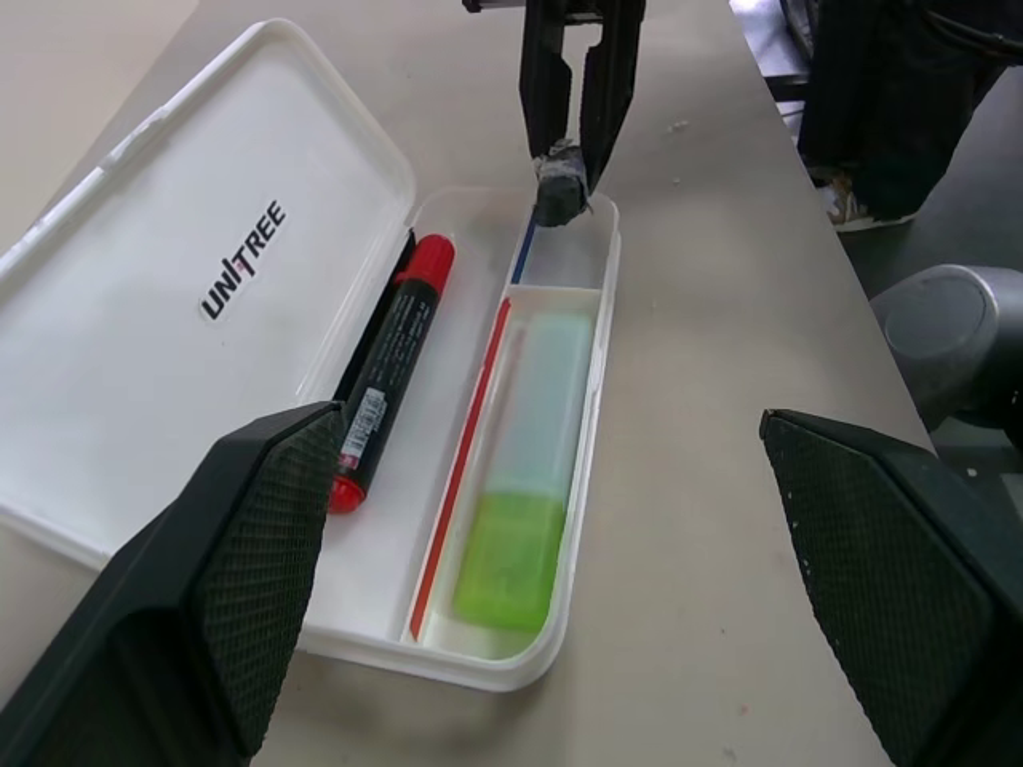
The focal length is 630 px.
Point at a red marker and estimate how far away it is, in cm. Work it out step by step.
Position in the image: (386, 376)
Edges: (365, 366), (408, 382)
Apparent size = √((408 − 365)² + (382 − 366)²) = 46 px
Real size ≈ 1.6 cm
Depth = focal length × real size ÷ apparent size = 630 × 1.6 ÷ 46 = 21.9 cm
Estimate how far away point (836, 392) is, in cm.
21.4
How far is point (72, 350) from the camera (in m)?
0.15
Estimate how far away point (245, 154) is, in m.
0.21
